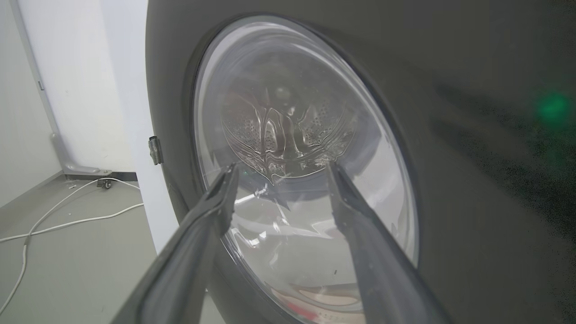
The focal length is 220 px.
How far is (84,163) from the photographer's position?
100.9 cm

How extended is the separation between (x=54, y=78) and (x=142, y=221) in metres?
0.687

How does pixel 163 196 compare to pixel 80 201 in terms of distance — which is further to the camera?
pixel 80 201

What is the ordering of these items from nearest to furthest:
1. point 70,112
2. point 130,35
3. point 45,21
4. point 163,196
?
1. point 130,35
2. point 163,196
3. point 45,21
4. point 70,112

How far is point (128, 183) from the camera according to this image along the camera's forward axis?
3.463 feet

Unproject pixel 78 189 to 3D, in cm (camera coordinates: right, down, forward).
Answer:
(-96.7, 16.0, 99.3)

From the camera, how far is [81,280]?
1.984ft

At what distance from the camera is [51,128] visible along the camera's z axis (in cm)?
92.8

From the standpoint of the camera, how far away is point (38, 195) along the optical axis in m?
0.901

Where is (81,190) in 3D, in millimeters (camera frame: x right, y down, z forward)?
(-941, 164, 982)

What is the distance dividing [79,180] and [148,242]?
62.6cm

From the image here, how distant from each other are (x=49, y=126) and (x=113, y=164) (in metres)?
0.297

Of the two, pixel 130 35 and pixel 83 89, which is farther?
pixel 83 89

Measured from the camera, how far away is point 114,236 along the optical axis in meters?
0.759

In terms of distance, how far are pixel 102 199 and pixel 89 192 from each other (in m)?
0.103

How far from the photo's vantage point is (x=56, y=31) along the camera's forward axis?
77.6 centimetres

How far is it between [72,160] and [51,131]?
0.153 meters

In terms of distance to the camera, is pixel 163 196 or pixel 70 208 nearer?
pixel 163 196

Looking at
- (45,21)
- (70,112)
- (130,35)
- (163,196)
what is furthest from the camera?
(70,112)

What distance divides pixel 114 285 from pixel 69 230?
36.2 centimetres

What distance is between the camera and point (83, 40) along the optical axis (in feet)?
2.601

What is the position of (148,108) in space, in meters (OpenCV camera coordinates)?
(-0.228, -0.077, 0.362)

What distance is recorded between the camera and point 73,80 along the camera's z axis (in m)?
0.854
